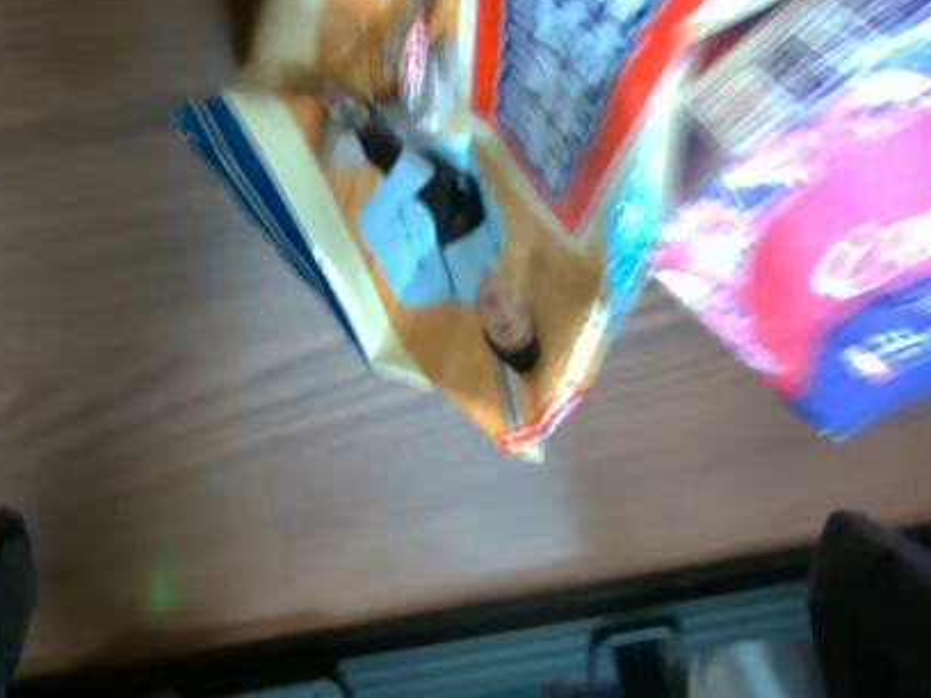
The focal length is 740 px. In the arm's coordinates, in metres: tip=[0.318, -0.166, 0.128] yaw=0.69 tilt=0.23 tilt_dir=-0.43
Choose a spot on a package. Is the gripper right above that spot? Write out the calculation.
Package: at (434, 138)
Spot straight below the gripper: (367, 197)
Gap right in the image ≈ 0.017 m
Gap up in the image ≈ 0.004 m
Image right, in the arm's axes = (cos(yaw), sin(yaw)) = (cos(0.69), sin(0.69)) = (0.771, 0.637)
Image up, in the arm's axes = (-sin(yaw), cos(yaw)) = (-0.637, 0.771)
Move = gap right · image right + gap up · image up = 0.017 · (0.771, 0.637) + 0.004 · (-0.637, 0.771) = (0.011, 0.014) m
Goal = tip + move = (0.318, -0.166) + (0.011, 0.014) = (0.329, -0.152) m
Distance to move = √(0.011² + 0.014²) = 0.018 m
Lined up (within 0.02 m)? 0.018 < 0.02, so yes
